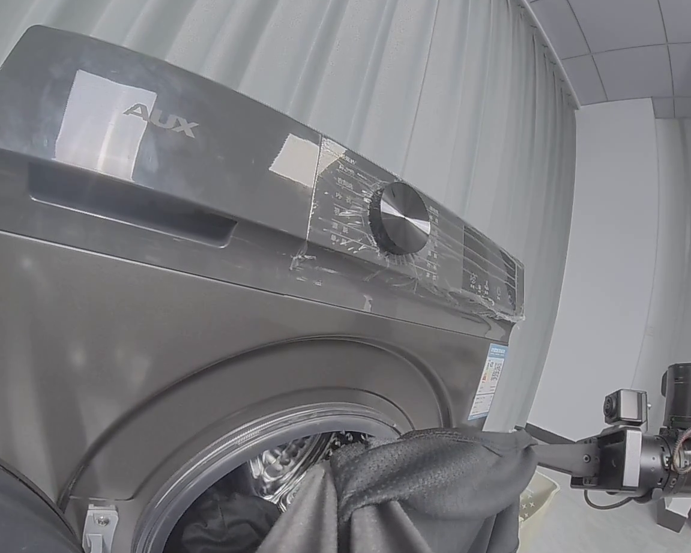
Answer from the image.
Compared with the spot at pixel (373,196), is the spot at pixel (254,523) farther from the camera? yes
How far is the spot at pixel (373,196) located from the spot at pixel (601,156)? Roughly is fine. 117in
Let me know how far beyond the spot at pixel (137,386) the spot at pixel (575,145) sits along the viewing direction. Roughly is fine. 83in
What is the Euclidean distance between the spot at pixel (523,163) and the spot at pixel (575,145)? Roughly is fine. 52in
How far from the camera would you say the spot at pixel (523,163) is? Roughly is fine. 62in
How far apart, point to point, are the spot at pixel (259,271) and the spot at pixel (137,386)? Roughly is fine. 4in
